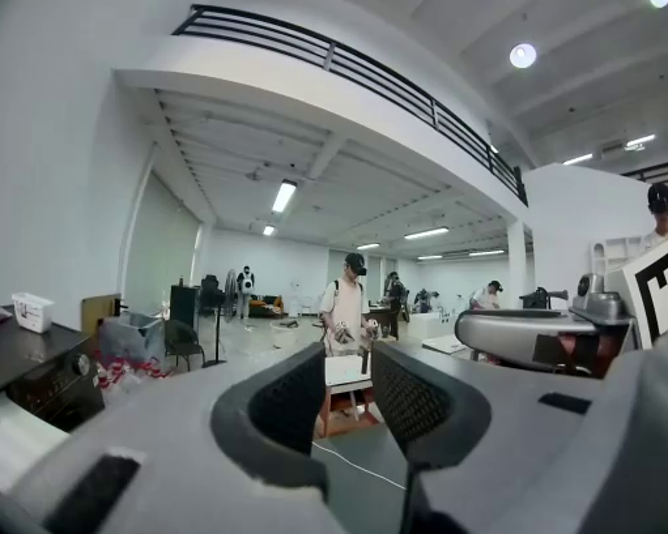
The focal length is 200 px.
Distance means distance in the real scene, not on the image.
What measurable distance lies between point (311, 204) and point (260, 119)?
2159 mm

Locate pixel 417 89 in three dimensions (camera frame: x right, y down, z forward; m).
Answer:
(1.055, -2.260, 1.801)

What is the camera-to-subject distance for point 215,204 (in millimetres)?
4083

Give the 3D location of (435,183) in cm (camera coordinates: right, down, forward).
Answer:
(144.8, -117.4, 243.2)

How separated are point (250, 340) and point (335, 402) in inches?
110.87

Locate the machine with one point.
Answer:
[18, 389]

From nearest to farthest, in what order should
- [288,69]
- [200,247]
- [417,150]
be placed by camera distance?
[288,69] → [417,150] → [200,247]

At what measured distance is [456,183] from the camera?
1931 mm

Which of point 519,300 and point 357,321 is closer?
point 357,321

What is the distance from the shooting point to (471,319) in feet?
0.403

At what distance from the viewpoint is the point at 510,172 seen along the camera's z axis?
2.924 metres

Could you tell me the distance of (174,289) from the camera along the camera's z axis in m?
2.586

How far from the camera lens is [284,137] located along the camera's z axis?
72.86 inches

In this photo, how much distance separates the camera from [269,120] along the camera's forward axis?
1.593 m

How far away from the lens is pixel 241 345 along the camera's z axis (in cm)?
337.2

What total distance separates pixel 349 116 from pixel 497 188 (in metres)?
2.495

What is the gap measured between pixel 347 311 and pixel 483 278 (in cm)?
489.2

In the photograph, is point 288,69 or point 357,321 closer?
point 288,69
